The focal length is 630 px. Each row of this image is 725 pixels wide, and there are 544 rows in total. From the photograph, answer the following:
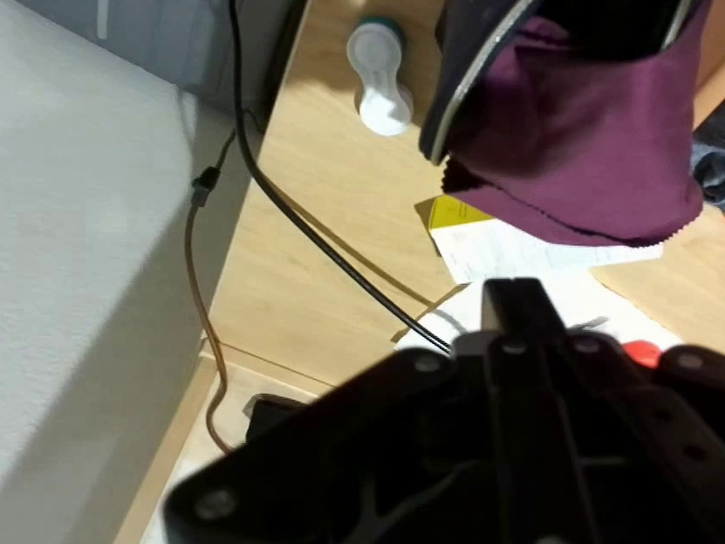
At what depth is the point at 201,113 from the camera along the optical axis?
1.134m

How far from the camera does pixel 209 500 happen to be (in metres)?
0.088

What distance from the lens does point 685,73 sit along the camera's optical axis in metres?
0.188

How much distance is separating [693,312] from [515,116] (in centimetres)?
29.2

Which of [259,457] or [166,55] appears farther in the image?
[166,55]

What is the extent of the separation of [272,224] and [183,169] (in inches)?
25.20

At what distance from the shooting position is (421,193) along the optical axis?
411 mm

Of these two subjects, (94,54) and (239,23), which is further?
(94,54)

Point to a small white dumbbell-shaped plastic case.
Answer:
[377,79]

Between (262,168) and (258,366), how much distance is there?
0.243 meters

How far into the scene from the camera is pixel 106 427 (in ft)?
2.577

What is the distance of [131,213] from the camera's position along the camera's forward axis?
962 mm

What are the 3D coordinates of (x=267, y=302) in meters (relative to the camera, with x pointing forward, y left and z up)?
(0.539, 0.080, -0.026)

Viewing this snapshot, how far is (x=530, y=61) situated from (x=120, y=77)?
1.037 meters

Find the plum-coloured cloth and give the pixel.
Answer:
(597,147)

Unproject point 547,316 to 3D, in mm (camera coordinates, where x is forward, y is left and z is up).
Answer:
(141, -42, -10)

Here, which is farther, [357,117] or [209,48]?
[209,48]

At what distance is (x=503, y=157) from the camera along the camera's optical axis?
234mm

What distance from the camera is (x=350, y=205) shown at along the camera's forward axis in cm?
43.4
